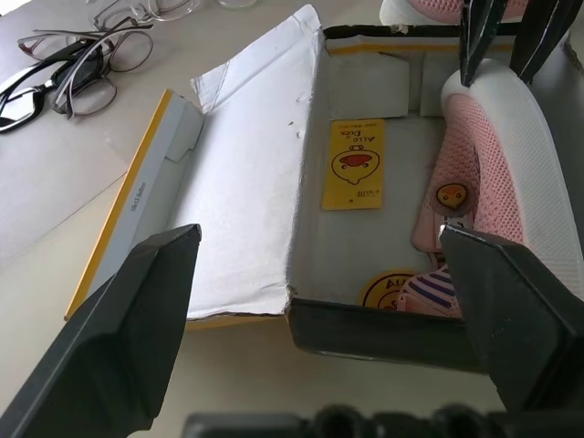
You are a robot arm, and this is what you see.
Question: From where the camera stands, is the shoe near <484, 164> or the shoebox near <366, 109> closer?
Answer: The shoe.

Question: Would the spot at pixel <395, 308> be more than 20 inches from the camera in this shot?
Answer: No.

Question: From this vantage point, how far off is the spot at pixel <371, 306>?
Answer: 7.5 inches.

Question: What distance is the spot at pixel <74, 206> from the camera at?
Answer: 10.6 inches.

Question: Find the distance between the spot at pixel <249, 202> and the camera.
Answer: 7.3 inches.

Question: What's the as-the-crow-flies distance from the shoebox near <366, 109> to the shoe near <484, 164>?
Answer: 3.9 inches.

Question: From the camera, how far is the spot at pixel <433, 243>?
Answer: 7.8 inches.

